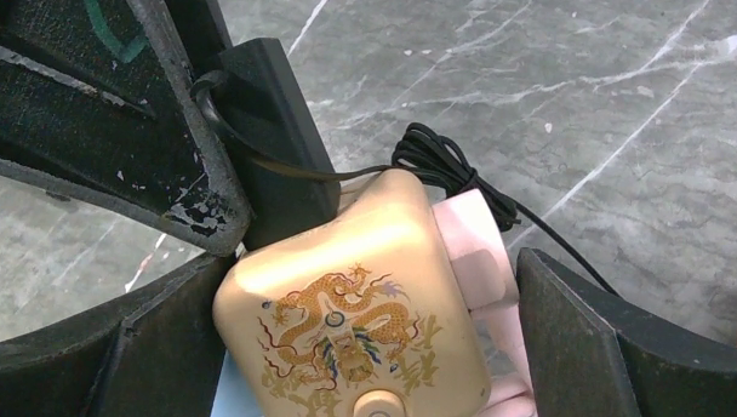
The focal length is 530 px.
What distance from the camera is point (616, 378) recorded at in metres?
0.082

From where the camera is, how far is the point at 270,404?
127 mm

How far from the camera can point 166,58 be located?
0.375 ft

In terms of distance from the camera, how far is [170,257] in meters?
0.291

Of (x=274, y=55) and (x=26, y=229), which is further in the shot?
(x=26, y=229)

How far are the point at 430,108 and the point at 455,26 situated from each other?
0.189 feet

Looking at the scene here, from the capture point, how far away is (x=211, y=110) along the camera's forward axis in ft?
0.394

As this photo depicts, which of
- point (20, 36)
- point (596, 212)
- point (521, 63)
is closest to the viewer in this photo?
point (20, 36)

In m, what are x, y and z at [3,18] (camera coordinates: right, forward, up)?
(-0.075, 0.111, 0.039)

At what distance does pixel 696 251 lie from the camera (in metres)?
0.233

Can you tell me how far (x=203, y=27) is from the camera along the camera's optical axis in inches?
6.00

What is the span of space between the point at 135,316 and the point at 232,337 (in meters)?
0.032

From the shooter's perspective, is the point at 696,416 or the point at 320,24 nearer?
the point at 696,416

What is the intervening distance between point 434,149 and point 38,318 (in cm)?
24.0

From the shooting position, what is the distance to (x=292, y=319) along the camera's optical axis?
122 mm

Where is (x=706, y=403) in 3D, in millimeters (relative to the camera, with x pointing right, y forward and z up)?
(39, 59, -23)

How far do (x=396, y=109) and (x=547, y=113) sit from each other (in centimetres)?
8.2

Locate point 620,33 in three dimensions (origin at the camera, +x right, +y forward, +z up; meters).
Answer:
(0.140, 0.281, 0.098)

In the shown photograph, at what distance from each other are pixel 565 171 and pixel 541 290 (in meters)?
0.155

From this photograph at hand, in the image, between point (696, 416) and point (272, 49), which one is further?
point (272, 49)

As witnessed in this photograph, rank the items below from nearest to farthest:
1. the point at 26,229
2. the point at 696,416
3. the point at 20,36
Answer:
the point at 696,416
the point at 20,36
the point at 26,229

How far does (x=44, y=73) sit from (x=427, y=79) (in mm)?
214

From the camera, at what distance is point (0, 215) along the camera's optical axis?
0.326m
